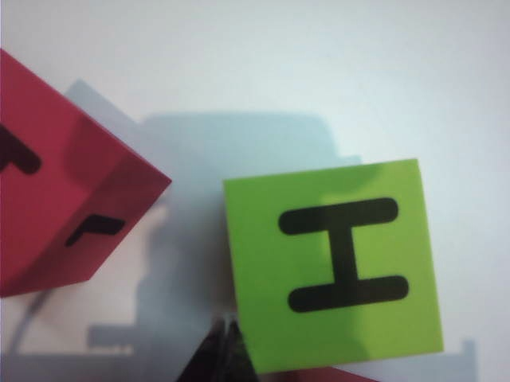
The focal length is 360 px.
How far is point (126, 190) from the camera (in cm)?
11.6
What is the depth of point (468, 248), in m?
0.146
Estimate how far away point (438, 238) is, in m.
0.146
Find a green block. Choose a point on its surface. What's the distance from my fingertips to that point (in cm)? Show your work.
Where the fingertips would meet: at (225, 330), depth ≈ 9.6 cm
Green block: at (335, 263), depth ≈ 9.5 cm
Ahead = object depth − fingertip depth = 9.5 − 9.6 = -0.1 cm
Right of the fingertips ≈ 2.9 cm
Down from the fingertips ≈ -1.8 cm
Total distance = √(ahead² + right² + down²) = √((-0.1)² + 2.9² + (-1.8)²) = 3.4 cm
